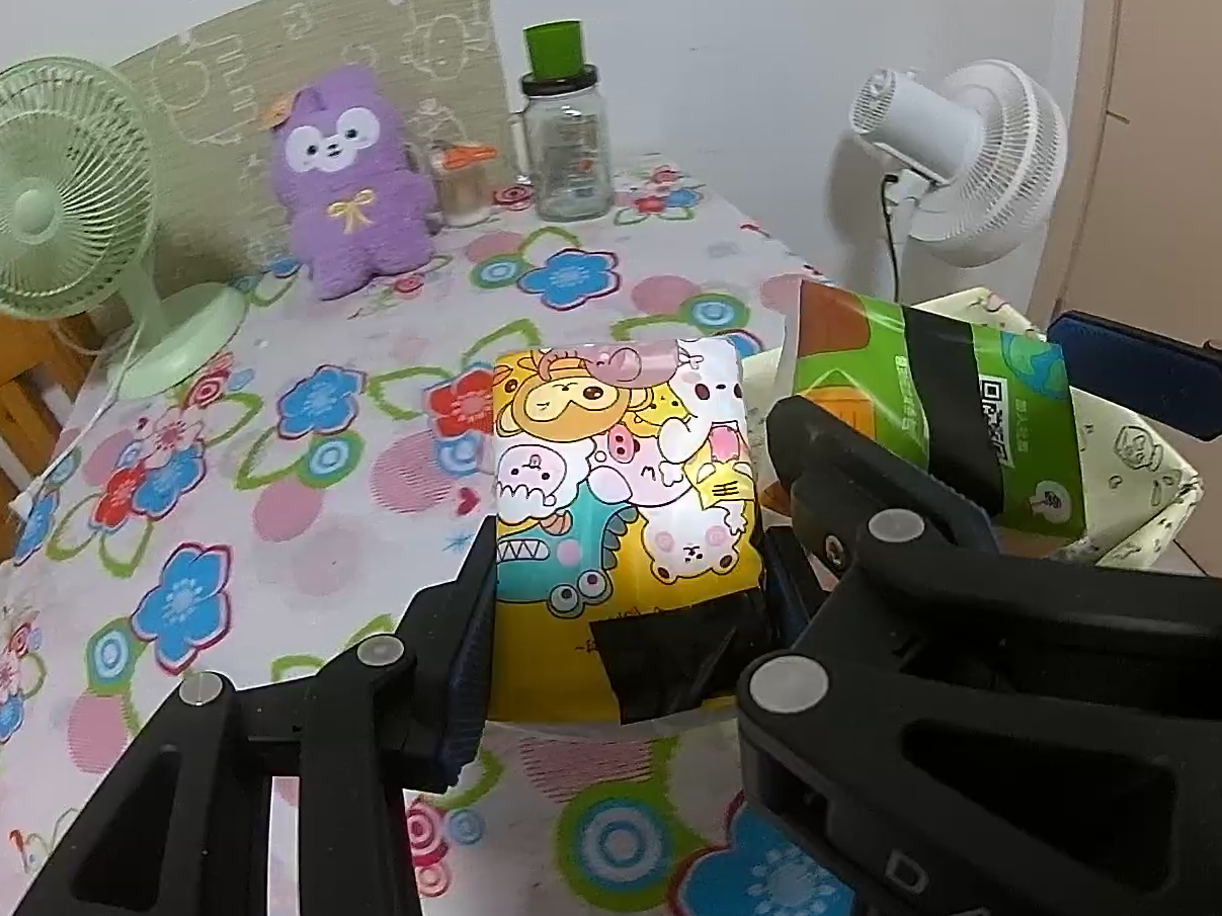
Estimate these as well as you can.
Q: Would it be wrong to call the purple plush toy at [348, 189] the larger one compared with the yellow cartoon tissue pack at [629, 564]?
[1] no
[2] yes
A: 1
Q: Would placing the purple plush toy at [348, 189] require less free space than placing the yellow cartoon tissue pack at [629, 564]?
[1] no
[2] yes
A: 1
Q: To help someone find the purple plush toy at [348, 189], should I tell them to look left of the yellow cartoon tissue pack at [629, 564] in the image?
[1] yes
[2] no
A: 1
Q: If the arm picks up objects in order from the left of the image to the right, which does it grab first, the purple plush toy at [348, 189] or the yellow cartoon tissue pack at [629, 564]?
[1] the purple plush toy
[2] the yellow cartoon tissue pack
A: 1
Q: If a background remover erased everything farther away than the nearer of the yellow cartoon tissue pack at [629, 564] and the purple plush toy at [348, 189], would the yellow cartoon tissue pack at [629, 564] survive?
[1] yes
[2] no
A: 1
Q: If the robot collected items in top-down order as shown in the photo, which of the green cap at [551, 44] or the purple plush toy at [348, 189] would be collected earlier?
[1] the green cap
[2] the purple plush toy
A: 1
